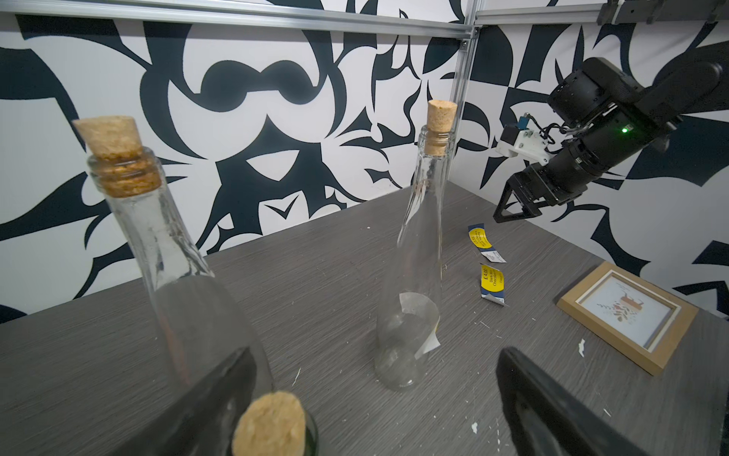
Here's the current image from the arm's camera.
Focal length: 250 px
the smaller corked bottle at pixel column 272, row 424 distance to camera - 0.087 m.
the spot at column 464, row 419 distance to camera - 0.326 m.
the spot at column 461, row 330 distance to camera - 0.430 m.
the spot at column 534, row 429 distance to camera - 0.079 m.
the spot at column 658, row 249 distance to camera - 0.569 m.
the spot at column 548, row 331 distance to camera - 0.436 m.
